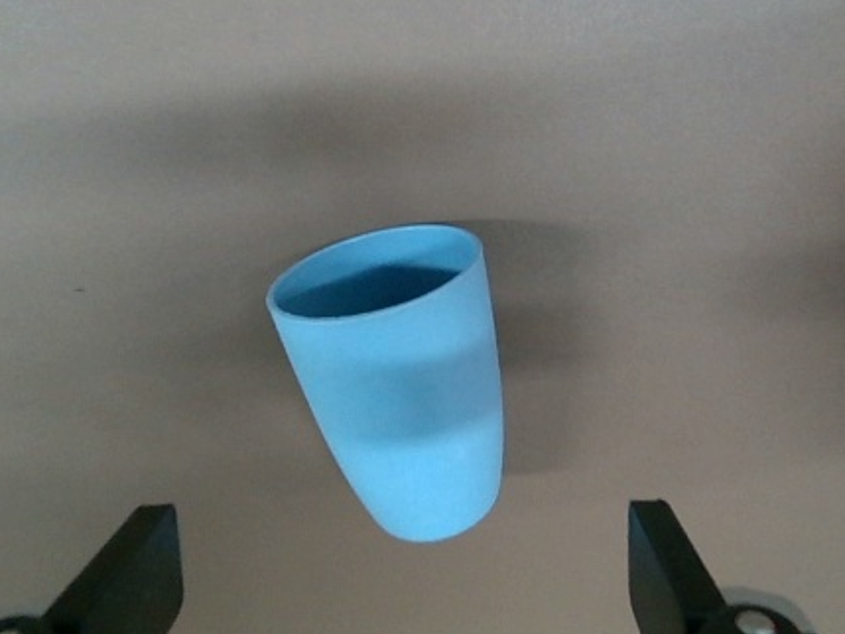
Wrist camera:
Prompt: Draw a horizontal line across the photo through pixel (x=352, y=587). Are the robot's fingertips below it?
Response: no

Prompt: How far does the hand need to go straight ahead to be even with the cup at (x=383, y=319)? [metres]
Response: 0.093 metres

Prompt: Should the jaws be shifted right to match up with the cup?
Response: no

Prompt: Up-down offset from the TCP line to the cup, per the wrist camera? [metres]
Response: up: 0.022 metres

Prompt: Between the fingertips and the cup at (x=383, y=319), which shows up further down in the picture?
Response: the fingertips

